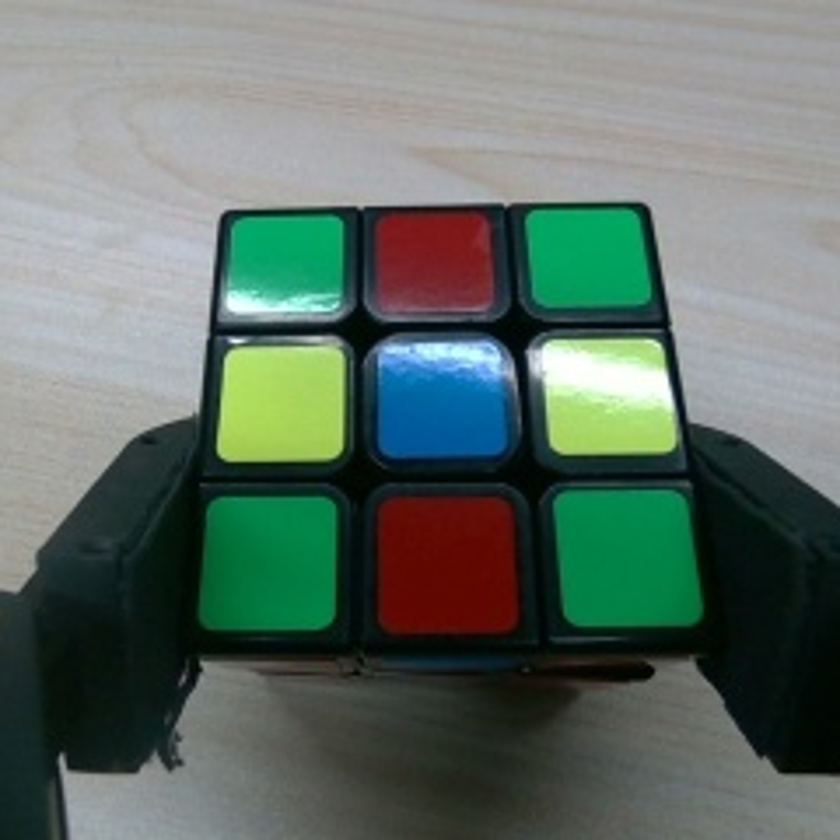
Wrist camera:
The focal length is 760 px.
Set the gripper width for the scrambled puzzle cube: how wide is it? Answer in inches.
about 2.1 inches
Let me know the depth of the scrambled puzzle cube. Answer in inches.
about 3.2 inches
